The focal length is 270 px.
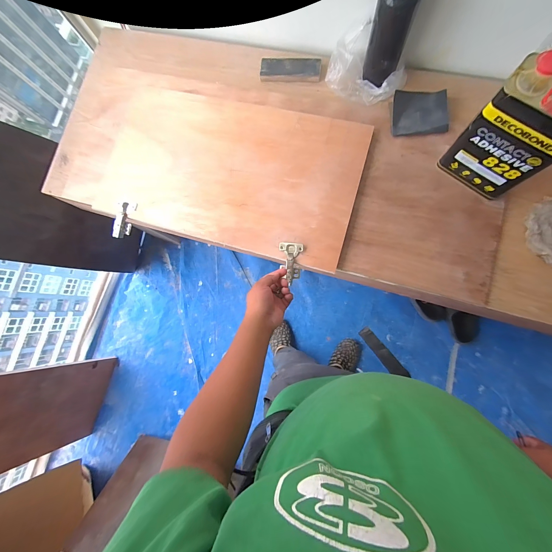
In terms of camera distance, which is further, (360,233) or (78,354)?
(78,354)

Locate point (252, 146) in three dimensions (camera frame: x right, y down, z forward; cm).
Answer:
(-6.4, -35.3, 72.5)

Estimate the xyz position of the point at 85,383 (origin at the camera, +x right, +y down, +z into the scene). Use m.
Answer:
(-0.912, 0.514, 1.272)

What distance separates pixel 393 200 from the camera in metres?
0.695

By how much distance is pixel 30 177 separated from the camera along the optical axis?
0.840 m

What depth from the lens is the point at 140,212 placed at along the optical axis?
742 mm

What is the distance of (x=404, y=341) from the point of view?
1239mm

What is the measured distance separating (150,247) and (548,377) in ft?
6.295

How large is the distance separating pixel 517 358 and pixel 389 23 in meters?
1.322

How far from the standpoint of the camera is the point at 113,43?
86.9 centimetres

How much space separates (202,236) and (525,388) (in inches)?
56.39

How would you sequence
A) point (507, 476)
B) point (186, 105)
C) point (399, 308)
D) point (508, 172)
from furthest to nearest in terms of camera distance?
point (399, 308), point (186, 105), point (508, 172), point (507, 476)

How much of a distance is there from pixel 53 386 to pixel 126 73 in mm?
1240

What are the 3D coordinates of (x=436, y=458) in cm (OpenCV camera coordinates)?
(12.9, 14.7, 21.4)

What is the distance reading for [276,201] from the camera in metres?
0.705

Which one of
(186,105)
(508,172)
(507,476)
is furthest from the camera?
(186,105)

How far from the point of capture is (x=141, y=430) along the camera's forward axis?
133.5 centimetres

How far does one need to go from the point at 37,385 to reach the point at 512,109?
1.656 meters

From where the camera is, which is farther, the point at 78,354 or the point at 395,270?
the point at 78,354

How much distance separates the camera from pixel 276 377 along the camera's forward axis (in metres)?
0.634

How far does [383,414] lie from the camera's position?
0.257 m

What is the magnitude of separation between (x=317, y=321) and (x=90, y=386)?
115.1 cm
